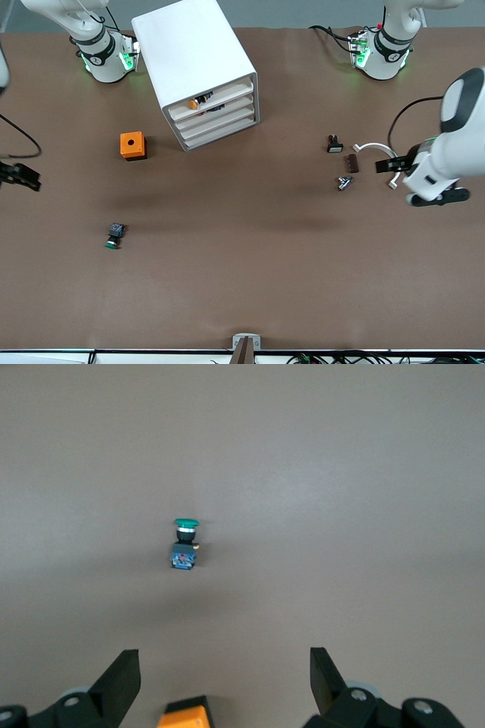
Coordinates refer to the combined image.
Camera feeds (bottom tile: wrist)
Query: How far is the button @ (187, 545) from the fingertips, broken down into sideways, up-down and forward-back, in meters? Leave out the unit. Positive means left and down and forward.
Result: (+0.077, -0.027, +0.307)
